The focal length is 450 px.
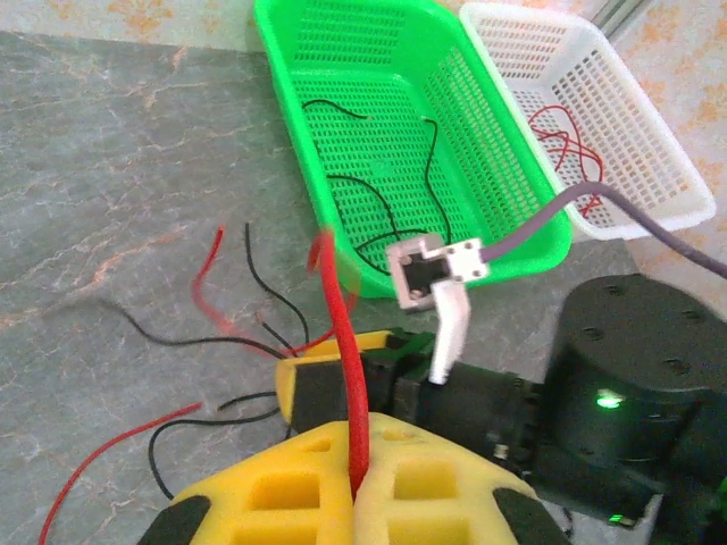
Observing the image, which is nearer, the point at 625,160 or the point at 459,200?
the point at 459,200

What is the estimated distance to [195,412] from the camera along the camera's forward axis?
0.354 meters

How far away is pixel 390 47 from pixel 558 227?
31.8 centimetres

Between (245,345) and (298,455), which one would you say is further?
(245,345)

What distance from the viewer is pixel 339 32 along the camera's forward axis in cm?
53.0

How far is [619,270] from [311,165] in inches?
18.26

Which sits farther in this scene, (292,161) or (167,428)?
(292,161)

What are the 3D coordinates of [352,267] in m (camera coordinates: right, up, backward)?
(-0.004, 0.005, -0.349)

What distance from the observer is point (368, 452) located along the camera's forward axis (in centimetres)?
7.3

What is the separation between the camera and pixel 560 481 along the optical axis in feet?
0.665

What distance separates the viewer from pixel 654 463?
0.173 meters

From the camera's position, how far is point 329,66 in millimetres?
560

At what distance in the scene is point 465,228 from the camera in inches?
20.81

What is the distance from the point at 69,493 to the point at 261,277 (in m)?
0.217

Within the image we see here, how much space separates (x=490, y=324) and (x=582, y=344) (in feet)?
1.098

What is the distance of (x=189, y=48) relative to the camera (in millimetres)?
511

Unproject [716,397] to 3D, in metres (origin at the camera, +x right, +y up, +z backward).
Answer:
(0.116, -0.040, -0.143)

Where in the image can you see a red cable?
(341,329)
